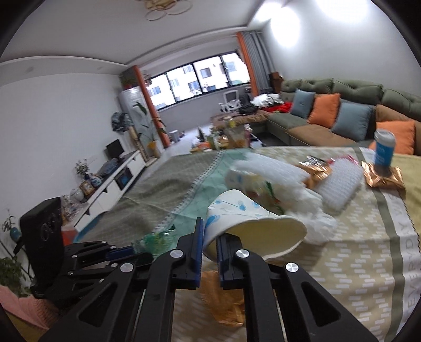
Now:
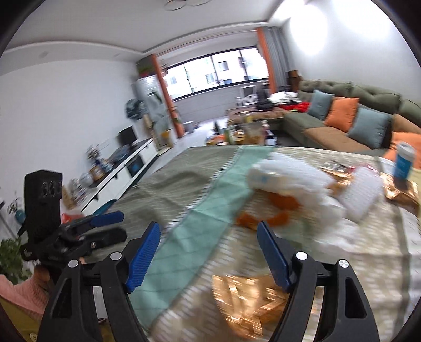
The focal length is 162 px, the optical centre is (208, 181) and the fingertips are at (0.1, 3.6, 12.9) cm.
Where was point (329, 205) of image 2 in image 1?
[305, 198]
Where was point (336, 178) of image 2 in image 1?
[313, 172]
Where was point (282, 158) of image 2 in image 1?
[257, 158]
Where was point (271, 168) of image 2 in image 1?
[246, 168]
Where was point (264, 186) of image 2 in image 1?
[241, 186]
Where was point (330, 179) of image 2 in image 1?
[307, 173]
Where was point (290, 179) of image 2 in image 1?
[263, 177]
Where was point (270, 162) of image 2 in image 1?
[245, 163]
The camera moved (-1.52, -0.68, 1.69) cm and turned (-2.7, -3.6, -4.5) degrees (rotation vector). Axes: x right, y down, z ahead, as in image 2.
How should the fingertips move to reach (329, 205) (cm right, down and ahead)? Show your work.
Match in image 1: (305, 198)
Lens distortion: too large to triangulate
Depth ~ 15.6 cm
Right of the camera ~ 14.9 cm
Down from the camera ~ 2.9 cm
From the fingertips = (right, down, depth) - fingertips = (14.9, 2.9, 15.6) - (0.1, 3.6, 12.9) = (14.8, -0.7, 2.7) cm
Between the fingers? no
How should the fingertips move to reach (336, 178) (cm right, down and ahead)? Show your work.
Match in image 1: (313, 172)
Lens distortion: too large to triangulate
Depth ~ 19.4 cm
Right of the camera ~ 20.0 cm
Down from the camera ~ -0.4 cm
From the fingertips = (right, down, depth) - fingertips = (20.0, -0.4, 19.4) - (0.1, 3.6, 12.9) = (19.9, -4.0, 6.5) cm
Between the fingers? no
